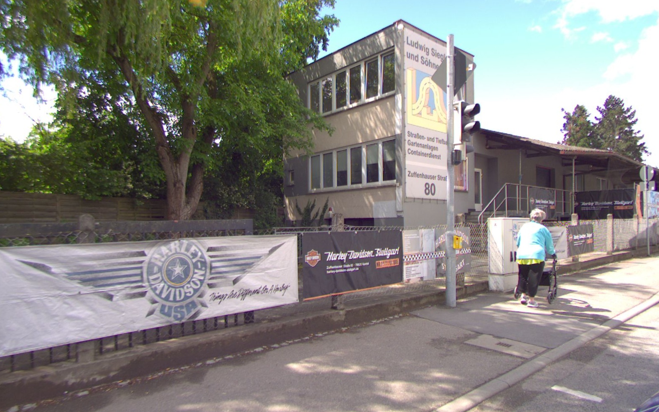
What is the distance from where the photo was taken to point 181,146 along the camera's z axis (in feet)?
42.2

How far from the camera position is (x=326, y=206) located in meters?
18.1

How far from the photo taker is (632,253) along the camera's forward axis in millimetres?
14882

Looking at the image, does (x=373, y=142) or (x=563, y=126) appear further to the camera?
(x=563, y=126)

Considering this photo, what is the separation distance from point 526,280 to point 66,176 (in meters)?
11.9

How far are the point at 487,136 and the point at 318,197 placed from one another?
8086 mm

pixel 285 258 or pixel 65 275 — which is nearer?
pixel 65 275

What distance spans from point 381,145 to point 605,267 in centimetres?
799

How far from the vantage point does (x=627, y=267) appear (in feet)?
38.7

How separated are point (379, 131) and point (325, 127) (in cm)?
224

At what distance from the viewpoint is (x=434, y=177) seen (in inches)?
643

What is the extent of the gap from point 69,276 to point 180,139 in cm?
1056

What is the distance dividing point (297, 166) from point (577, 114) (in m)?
72.9

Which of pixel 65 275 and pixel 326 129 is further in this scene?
pixel 326 129

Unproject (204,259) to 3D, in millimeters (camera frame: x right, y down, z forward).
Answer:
(-1298, 537, 4213)

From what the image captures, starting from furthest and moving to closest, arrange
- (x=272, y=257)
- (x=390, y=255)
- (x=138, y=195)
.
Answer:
1. (x=138, y=195)
2. (x=390, y=255)
3. (x=272, y=257)

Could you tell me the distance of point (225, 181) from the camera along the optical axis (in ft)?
59.5

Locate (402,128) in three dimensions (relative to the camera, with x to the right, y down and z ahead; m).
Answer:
(2.63, -2.69, 15.18)

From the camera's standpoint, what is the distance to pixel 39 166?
1086cm

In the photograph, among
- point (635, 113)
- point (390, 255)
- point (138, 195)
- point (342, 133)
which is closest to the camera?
point (390, 255)

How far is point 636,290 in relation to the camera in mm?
8335

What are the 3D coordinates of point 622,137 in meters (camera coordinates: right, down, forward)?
(49.03, -10.97, 72.72)

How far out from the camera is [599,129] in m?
73.9
